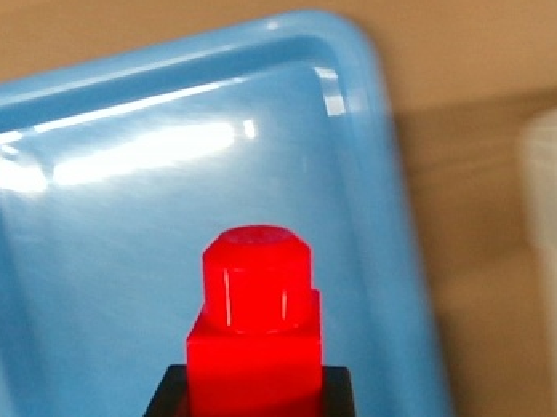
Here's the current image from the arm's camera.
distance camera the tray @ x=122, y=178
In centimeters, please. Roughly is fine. Around 38 cm.
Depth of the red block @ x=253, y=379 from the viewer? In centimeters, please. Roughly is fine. Around 14 cm.
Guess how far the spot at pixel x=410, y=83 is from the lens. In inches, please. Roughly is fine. Around 14 in.
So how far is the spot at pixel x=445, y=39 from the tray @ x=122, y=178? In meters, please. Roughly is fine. Around 0.21 m.
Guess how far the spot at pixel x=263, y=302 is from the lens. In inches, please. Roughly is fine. Around 5 in.
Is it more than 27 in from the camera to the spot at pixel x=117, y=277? No.
